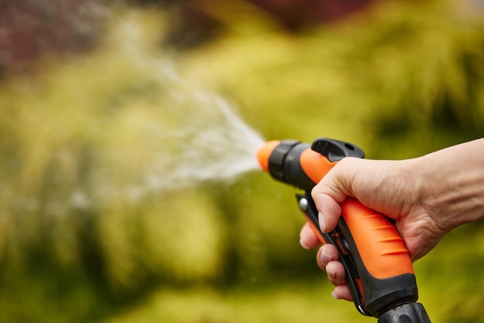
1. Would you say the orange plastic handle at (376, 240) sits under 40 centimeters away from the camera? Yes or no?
no
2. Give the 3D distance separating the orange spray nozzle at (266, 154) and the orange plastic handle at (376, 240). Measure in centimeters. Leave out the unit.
15.6
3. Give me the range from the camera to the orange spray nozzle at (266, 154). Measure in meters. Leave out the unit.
0.682
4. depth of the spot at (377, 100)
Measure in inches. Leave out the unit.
36.1
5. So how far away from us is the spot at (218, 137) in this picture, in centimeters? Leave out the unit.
89.8
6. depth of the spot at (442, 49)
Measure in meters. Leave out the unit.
0.904
